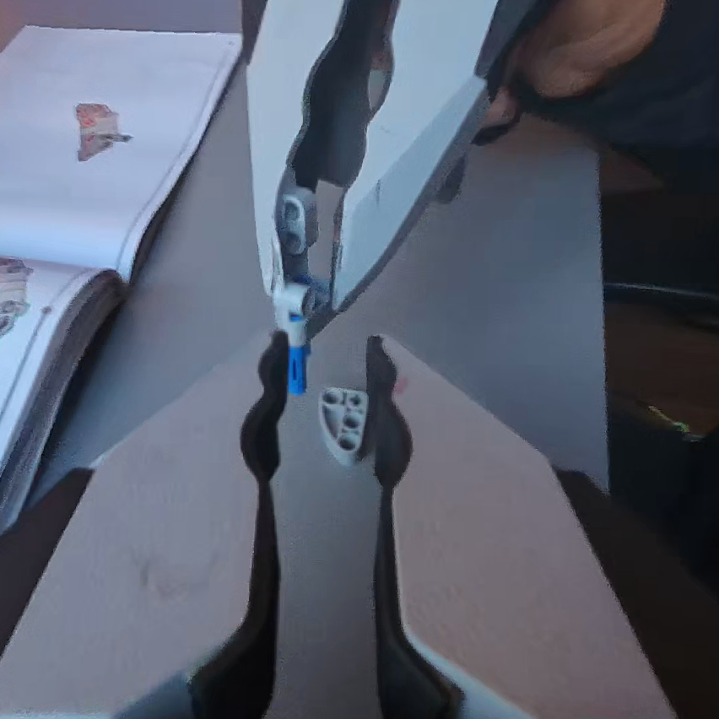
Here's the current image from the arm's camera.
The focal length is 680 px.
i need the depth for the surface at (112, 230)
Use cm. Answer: 26.3
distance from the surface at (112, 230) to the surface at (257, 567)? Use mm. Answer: 216
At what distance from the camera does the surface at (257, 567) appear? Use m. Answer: 0.078
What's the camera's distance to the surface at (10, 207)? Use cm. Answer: 27.1
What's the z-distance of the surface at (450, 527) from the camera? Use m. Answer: 0.085
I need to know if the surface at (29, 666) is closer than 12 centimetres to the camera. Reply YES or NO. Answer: YES
